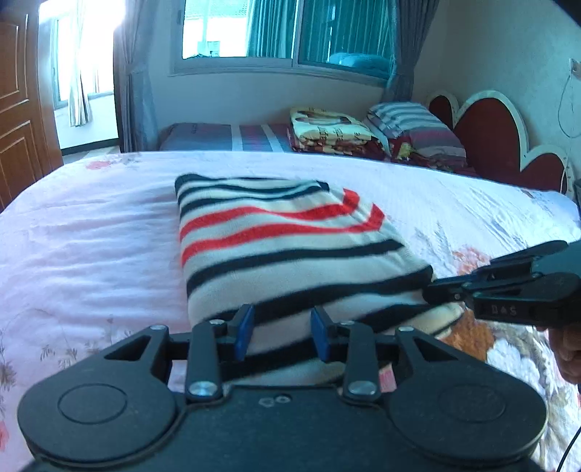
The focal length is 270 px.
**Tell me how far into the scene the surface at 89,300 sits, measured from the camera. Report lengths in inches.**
I'd say 7.4 inches.

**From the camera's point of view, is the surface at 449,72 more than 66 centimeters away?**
yes

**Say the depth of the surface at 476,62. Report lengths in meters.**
1.165 meters, roughly.

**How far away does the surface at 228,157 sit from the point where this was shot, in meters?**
The surface at 228,157 sits about 0.466 meters away.

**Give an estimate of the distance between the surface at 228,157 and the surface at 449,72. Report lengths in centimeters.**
Estimated: 205.3 centimeters.

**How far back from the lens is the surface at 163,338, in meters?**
I'd estimate 0.087 meters.

